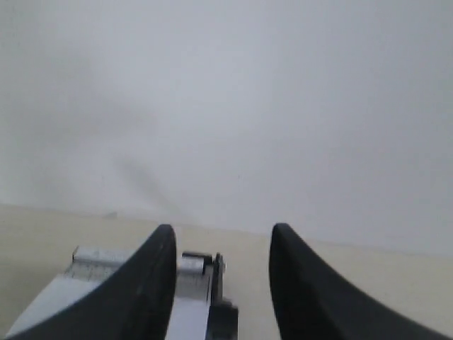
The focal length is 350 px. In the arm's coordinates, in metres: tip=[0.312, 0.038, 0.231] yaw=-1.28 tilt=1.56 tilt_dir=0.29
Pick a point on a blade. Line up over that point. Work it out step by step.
Blade: at (223, 312)
Where the gripper would land: below the image
Offset right in the image ≈ 0.008 m
Offset up in the image ≈ 0.077 m
Image right, in the arm's axes = (cos(yaw), sin(yaw)) = (cos(-1.28), sin(-1.28)) = (0.287, -0.958)
Image up, in the arm's axes = (-sin(yaw), cos(yaw)) = (0.958, 0.287)
Move = offset right × image right + offset up × image up = 0.008 × (0.287, -0.958) + 0.077 × (0.958, 0.287) = (0.076, 0.014) m
New position = tip + move = (0.312, 0.038) + (0.076, 0.014) = (0.388, 0.052) m
Distance to move = √(0.076² + 0.014²) = 0.077 m
Lined up before moving (within 0.02 m)? 0.077 ≥ 0.02, so no
